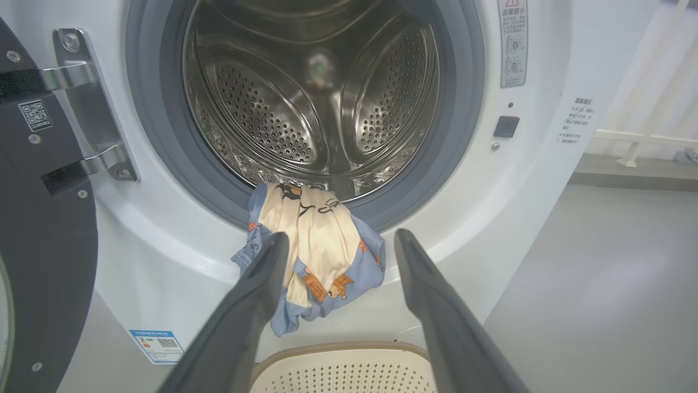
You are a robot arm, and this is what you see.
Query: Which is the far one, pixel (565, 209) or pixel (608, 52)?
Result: Pixel (565, 209).
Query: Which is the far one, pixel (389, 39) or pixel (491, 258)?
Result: Pixel (389, 39).
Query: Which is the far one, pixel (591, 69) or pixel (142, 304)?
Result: Pixel (142, 304).
